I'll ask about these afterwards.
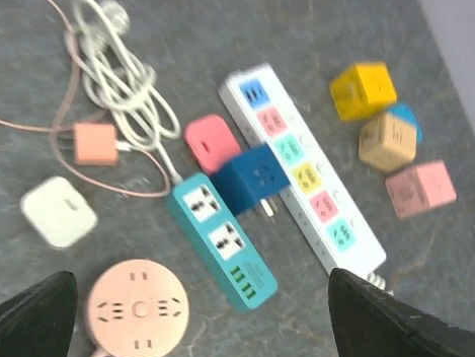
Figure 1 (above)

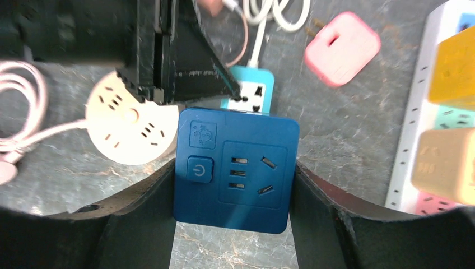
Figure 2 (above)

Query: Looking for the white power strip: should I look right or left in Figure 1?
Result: Right.
